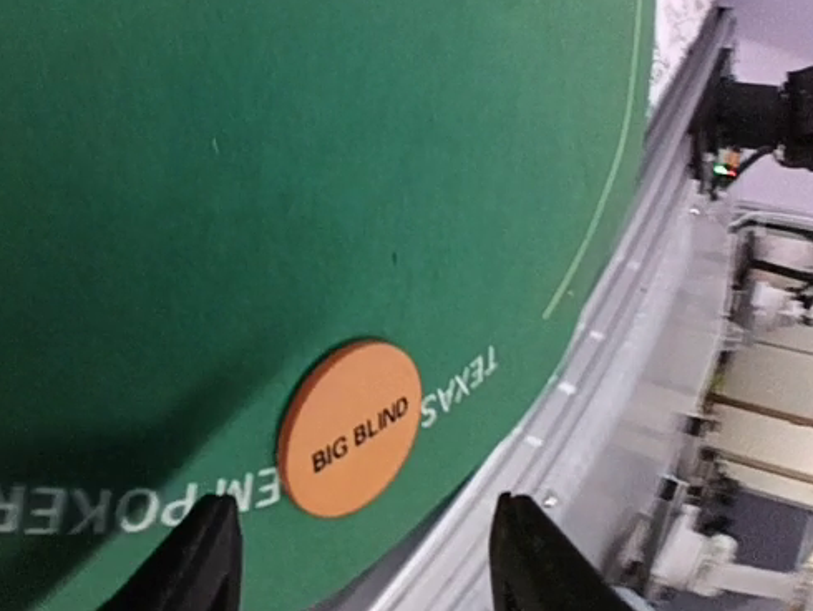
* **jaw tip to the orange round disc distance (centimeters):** 4.2
